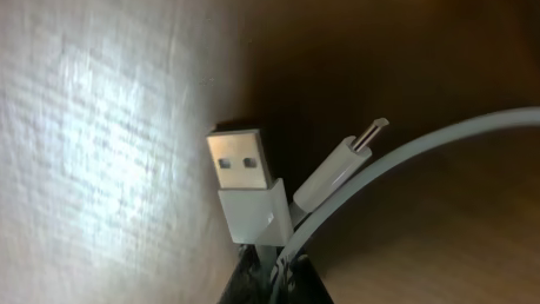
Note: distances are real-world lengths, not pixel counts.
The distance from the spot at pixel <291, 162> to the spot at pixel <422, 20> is 3.8 cm.
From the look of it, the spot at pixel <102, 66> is 7.3 cm from the camera.
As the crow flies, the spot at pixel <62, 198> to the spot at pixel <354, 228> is 6.8 cm.
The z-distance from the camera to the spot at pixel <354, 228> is 9.2 cm.
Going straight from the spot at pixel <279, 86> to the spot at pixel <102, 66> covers 3.5 cm.
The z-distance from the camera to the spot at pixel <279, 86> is 7.6 cm.
